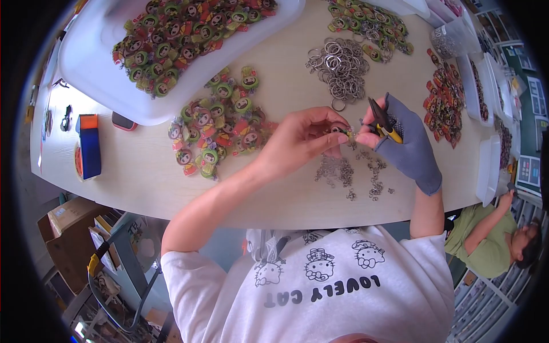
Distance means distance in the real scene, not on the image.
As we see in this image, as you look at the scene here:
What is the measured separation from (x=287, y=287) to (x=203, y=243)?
15.2 centimetres

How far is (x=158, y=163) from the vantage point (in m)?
0.254

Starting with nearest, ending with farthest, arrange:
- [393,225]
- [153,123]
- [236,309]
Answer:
[236,309], [153,123], [393,225]

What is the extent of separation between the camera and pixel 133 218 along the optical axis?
68.0 cm

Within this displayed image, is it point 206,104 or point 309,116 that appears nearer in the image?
point 309,116

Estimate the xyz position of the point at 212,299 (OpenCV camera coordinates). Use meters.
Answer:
(-0.106, 0.184, 0.184)

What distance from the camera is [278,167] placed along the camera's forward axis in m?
0.196

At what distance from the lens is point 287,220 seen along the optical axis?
0.972 feet

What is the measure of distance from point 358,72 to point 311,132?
151 millimetres

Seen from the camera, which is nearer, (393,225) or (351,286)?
(351,286)

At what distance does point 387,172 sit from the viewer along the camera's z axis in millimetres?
291

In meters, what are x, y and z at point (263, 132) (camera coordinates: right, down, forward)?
(-0.034, -0.055, 0.251)

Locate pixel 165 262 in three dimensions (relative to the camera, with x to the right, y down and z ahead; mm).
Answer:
(-197, 149, 204)

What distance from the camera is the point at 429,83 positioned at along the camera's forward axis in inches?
10.32

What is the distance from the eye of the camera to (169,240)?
0.221 m

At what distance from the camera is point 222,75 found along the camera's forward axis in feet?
0.755

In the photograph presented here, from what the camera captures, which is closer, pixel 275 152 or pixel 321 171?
pixel 275 152

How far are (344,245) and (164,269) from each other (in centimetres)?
29.5

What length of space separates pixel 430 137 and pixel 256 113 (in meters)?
0.366

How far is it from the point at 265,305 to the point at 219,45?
37.8 cm

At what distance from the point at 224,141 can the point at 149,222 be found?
98.1 cm

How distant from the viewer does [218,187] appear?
0.214 m

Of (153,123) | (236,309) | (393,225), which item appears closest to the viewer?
(236,309)
